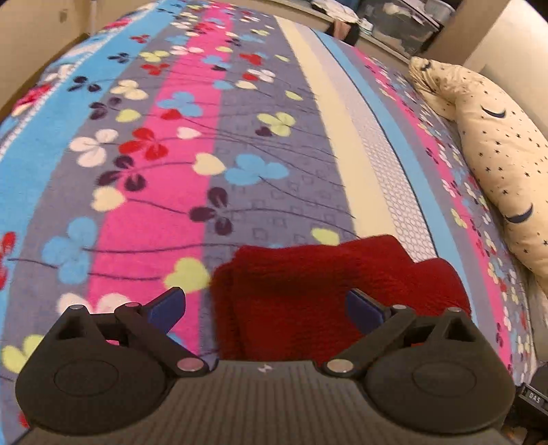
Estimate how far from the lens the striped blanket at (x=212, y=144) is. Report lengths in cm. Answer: 33.3cm.
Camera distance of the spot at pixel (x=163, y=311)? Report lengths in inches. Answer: 4.4in.
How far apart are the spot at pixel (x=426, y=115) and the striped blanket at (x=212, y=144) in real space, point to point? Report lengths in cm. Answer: 103.8cm.
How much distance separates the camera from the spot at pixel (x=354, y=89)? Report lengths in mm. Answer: 647mm.
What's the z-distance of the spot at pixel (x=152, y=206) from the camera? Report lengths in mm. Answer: 256mm.
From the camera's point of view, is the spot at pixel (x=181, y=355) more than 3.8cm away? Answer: Yes.
